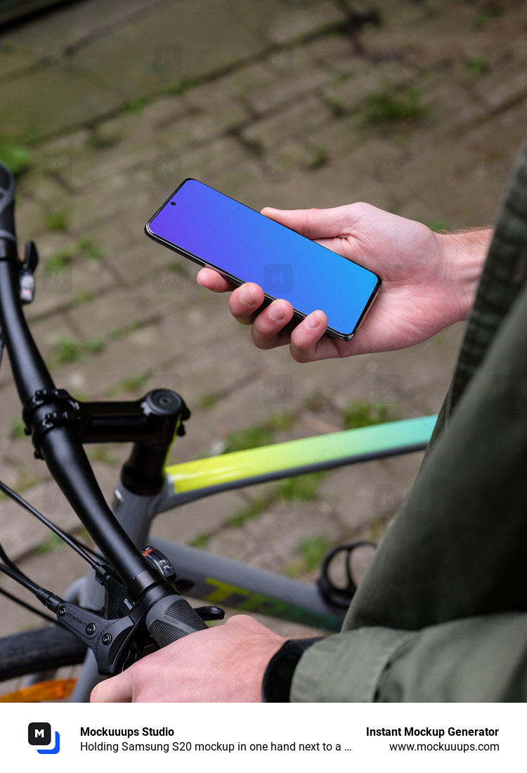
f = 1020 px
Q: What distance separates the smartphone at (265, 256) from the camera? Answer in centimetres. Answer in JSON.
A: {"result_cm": 63}
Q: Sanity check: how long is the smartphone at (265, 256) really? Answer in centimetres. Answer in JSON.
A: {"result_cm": 14}
